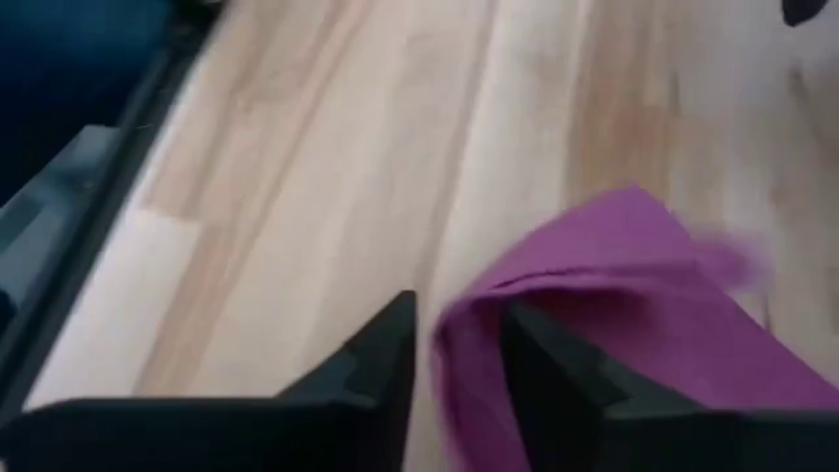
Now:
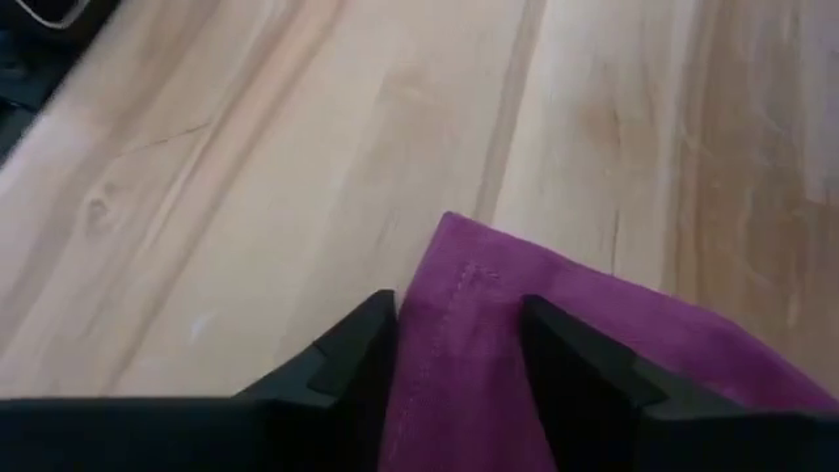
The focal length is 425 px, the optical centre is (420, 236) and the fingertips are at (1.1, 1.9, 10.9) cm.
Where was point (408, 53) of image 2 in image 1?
[420, 23]
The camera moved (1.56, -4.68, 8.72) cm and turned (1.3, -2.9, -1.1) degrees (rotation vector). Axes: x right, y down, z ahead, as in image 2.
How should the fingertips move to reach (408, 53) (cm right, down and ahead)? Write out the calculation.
In image 1: (420, 23)
Lens distortion: small
With the camera's turn undone = (420, 23) rotated by (-1.3, 2.9, 1.1) degrees = (445, 35)
Shift in x = 445 - 408 = 37 px
Pixels from centre = 445 - 420 = 25 px
Depth = (focal length × move right - pixels from centre × move ahead) / shift = (425 × 1.56 - 25 × 8.72) / 37 = (663 - 218) / 37 = 445 / 37 = 12.0 cm
Right of the camera = (x - centre x) × depth / focal length = (408 - 420) × 12.0 / 425 = -0.3 cm
Down from the camera = (y - centre y) × depth / focal length = (53 - 236) × 12.0 / 425 = -5.2 cm
Offset = (right, down, depth) - fingertips = (-0.3, -5.2, 12.0) - (1.1, 1.9, 10.9) = (-1.4, -7.1, 1.1) cm
Between the fingers? no
